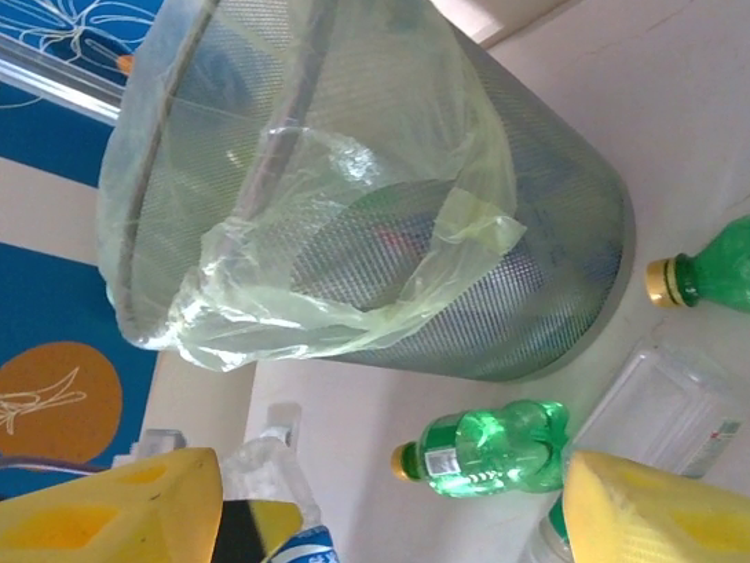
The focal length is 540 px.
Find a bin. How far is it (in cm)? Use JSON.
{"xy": [540, 269], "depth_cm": 32.2}
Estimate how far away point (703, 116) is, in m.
0.368
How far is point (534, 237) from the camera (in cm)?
31.2
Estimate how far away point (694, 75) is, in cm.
38.2
